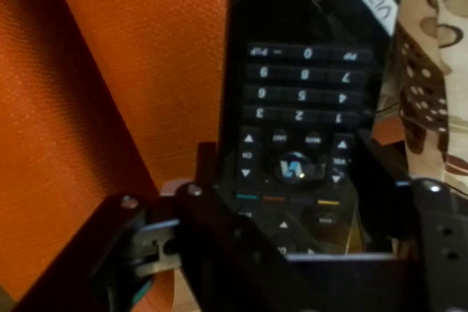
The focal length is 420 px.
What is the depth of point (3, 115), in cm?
20.0
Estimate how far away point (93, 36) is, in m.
0.20
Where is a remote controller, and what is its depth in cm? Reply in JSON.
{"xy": [312, 12], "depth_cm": 13.7}
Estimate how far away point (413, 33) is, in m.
0.23
